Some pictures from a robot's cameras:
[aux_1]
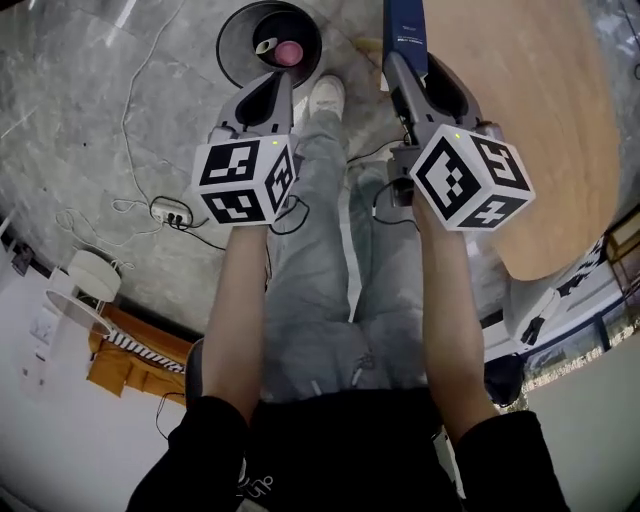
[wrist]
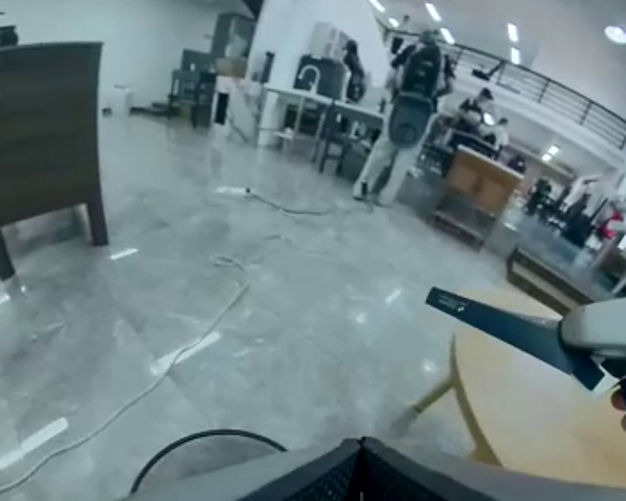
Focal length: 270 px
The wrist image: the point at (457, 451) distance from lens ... 0.55 metres
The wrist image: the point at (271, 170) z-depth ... 2.58 metres
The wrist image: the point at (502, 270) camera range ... 1.98 metres
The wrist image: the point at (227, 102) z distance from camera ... 3.40 metres
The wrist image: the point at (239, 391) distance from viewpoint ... 0.62 metres
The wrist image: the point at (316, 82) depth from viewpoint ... 3.21 metres
